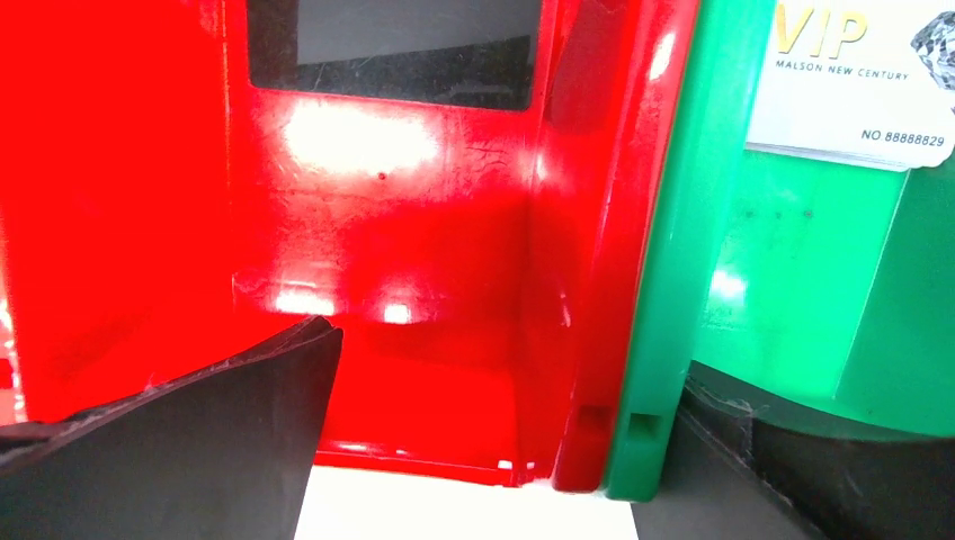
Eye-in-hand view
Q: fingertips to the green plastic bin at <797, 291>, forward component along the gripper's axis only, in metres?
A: Roughly 0.025 m.
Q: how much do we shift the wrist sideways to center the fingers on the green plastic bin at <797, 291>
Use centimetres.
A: It comes to 12.1 cm right.
